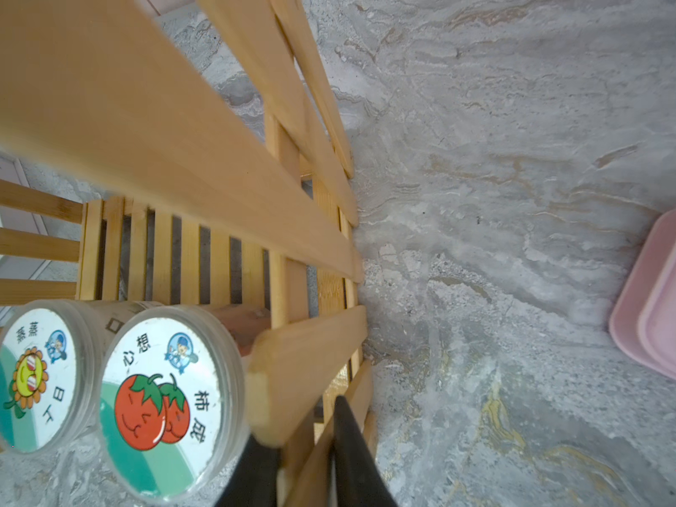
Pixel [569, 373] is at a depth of 0.191 metres.
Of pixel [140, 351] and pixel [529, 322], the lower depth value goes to pixel [140, 351].
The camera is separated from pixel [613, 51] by 0.209 metres.
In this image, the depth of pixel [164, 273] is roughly 0.238 metres.
